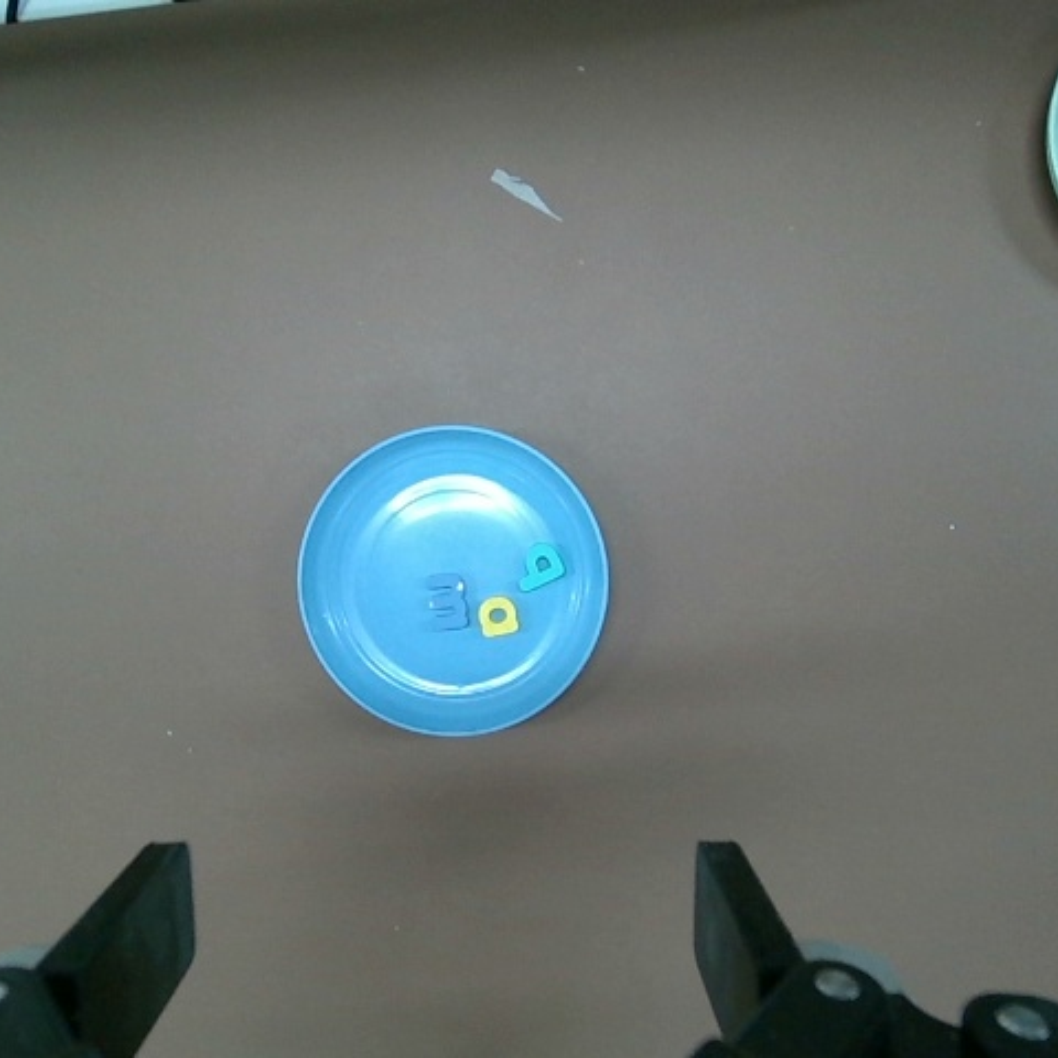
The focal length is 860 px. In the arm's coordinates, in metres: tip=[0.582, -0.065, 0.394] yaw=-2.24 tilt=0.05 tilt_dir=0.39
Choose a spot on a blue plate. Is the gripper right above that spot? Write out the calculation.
Blue plate: at (452, 563)
Where the gripper would land: (511, 595)
Gap right in the picture ~ -0.038 m
Gap up in the picture ~ 0.021 m
Picture right, in the arm's axes = (cos(yaw), sin(yaw)) = (cos(-2.24), sin(-2.24)) = (-0.620, -0.784)
Picture up, in the arm's axes = (-sin(yaw), cos(yaw)) = (0.784, -0.620)
Move = gap right * picture right + gap up * picture up = -0.038 * (-0.620, -0.784) + 0.021 * (0.784, -0.620) = (0.040, 0.017) m
Target = tip + move = (0.582, -0.065) + (0.040, 0.017) = (0.622, -0.048) m
Distance to move = sqrt(0.040**2 + 0.017**2) = 0.043 m
Lined up (within 0.02 m)? 0.043 >= 0.02, so no
